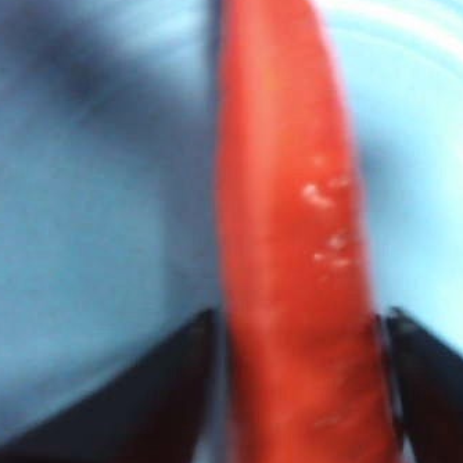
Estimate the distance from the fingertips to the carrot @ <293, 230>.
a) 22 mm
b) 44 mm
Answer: a
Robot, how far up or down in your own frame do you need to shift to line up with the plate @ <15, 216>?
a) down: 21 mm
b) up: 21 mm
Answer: b
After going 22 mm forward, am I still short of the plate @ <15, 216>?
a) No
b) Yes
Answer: a
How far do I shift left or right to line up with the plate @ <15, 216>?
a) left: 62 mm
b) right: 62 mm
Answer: a
